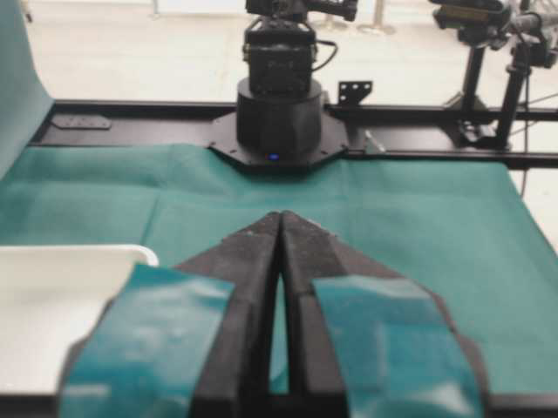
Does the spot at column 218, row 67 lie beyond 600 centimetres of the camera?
no
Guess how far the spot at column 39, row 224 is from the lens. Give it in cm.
66.5
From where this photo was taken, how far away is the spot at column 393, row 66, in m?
3.327
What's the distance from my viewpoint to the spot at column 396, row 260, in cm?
61.9
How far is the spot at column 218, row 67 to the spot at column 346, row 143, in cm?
244.2
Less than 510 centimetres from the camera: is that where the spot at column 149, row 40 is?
yes
